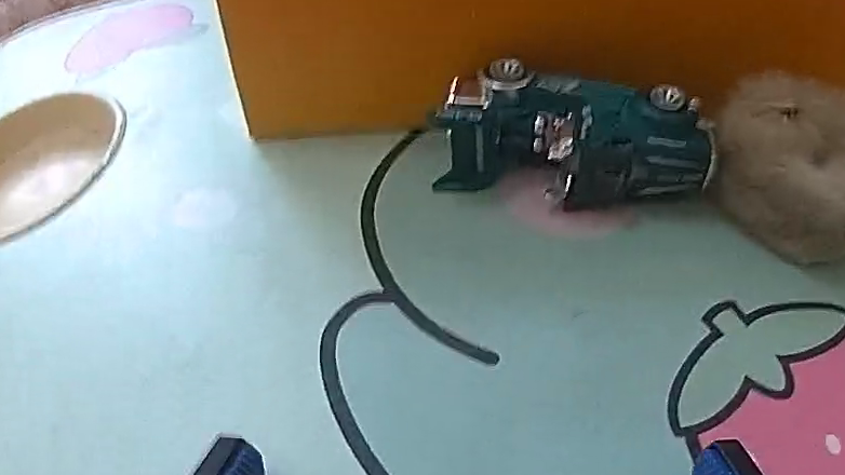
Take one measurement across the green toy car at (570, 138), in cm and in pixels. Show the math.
Real span ≈ 7.0 cm
Edges: (433, 118), (714, 160)
Apparent span = sqrt((714 - 433)^2 + (160 - 118)^2) = 284 px
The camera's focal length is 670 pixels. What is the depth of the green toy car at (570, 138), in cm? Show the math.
Depth = focal length * real span / apparent span = 670 * 7.0 / 284 = 16.5 cm
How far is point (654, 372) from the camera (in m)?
0.14
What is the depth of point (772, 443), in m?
0.13
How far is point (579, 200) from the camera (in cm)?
16.7
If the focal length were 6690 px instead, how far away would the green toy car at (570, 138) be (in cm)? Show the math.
Depth = focal length * real span / apparent span = 6690 * 7.0 / 284 = 164.9 cm
